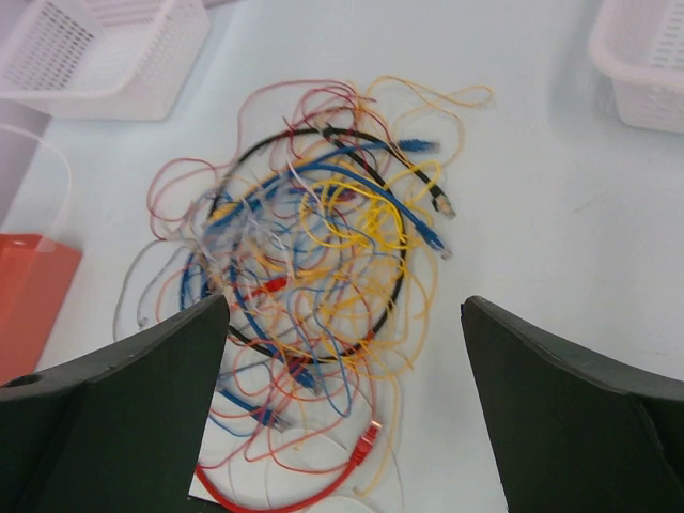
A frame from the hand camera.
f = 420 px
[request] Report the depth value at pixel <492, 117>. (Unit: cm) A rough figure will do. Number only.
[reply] 44
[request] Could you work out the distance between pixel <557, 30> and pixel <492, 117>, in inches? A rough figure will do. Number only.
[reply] 5
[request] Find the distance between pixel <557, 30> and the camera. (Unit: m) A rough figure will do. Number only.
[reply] 0.45
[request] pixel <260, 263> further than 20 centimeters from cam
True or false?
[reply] true
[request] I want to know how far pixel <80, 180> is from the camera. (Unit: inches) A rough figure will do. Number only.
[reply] 26
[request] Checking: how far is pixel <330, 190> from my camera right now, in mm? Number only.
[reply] 465
